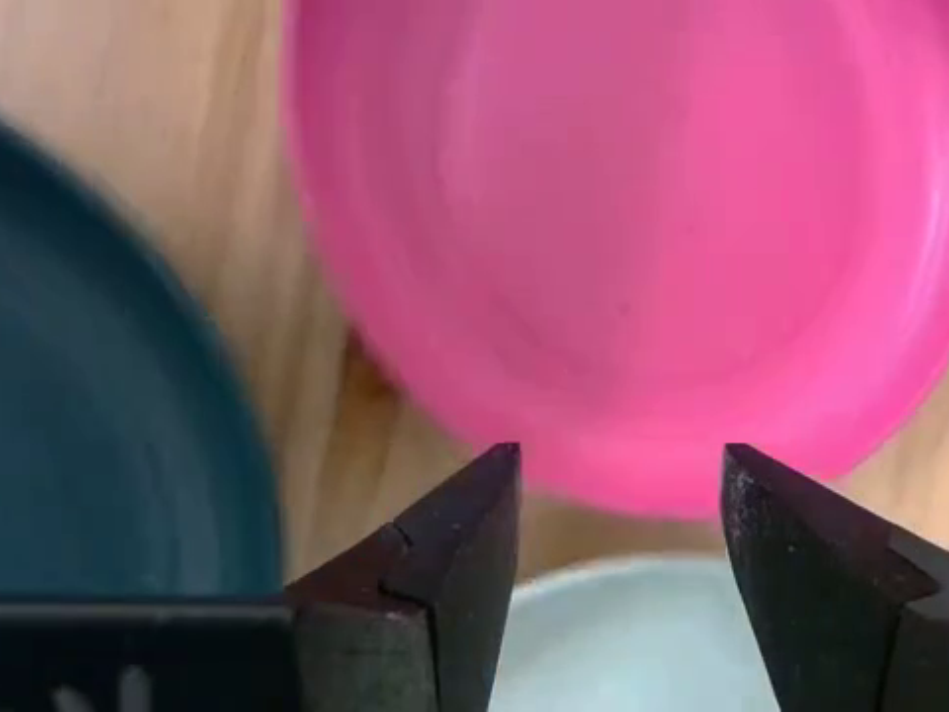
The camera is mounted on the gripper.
> I want to know how far the hot pink plate near (647,218) is from the camera. Measure in centimetres.
Approximately 18.3 cm
> Still short of the dark teal plate near (74,396) after the jaws advance 5 cm straight ahead?
No
> do i go right to grab the dark teal plate near (74,396)?
No
> Along the gripper's forward direction, how far do the fingertips have left to the pale mint plate near (615,633)? Measure in centimetres.
Approximately 4.5 cm
> Sideways distance, fingertips to the hot pink plate near (647,218)? Measure in centimetres.
1.1 cm to the right
